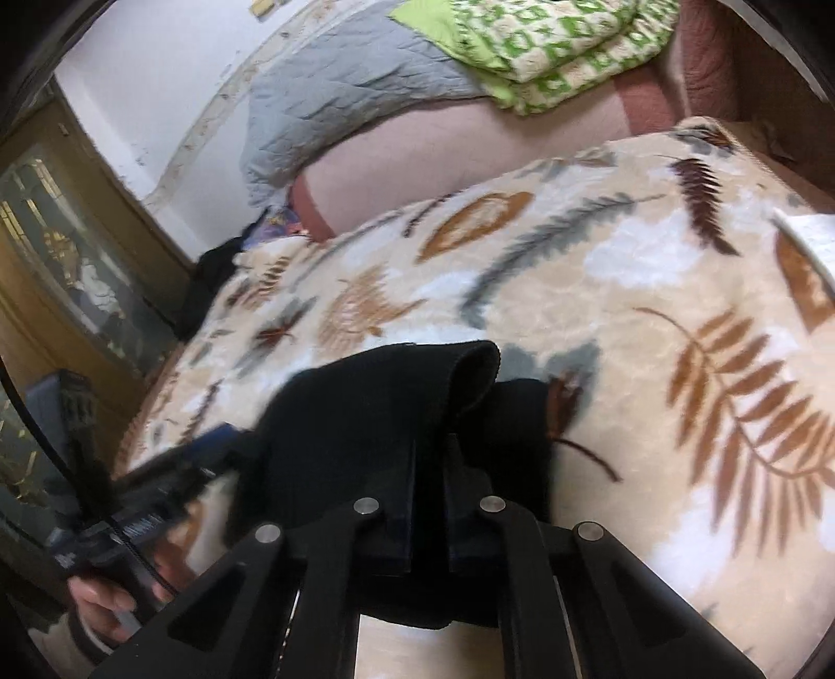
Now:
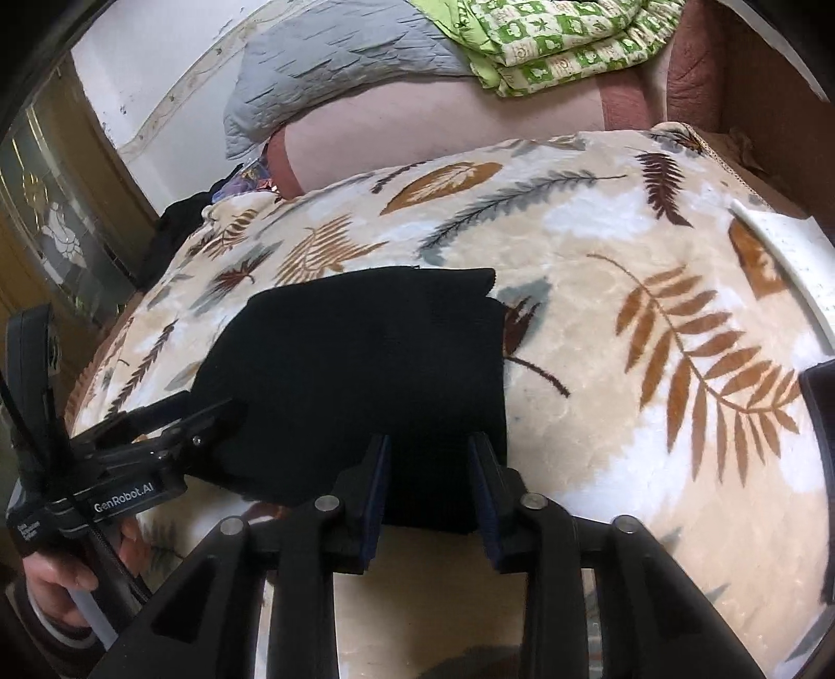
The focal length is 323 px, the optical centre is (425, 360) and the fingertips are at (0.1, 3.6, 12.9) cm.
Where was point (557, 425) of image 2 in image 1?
[606, 513]
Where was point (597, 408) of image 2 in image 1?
[646, 493]
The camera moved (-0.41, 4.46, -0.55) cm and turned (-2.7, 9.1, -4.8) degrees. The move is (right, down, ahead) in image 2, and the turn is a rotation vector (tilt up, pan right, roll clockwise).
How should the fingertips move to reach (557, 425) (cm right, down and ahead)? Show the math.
Same point in image 1: (606, 513)
Lens distortion: too large to triangulate
Estimated depth ≈ 15.2 cm
Right of the camera ≈ 6.7 cm
Down from the camera ≈ 3.3 cm
Offset = (right, down, depth) - fingertips = (6.7, 3.3, 15.2) - (0.1, 3.6, 12.9) = (6.6, -0.3, 2.3) cm
If I closed now, would that point be between the fingertips? no
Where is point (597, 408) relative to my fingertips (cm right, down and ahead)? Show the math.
Same point in image 1: (646, 493)
Lens distortion: too large to triangulate
Estimated depth ≈ 14.9 cm
Right of the camera ≈ 8.9 cm
Down from the camera ≈ 2.5 cm
Offset = (right, down, depth) - fingertips = (8.9, 2.5, 14.9) - (0.1, 3.6, 12.9) = (8.8, -1.1, 2.0) cm
If I closed now, would that point be between the fingertips? no
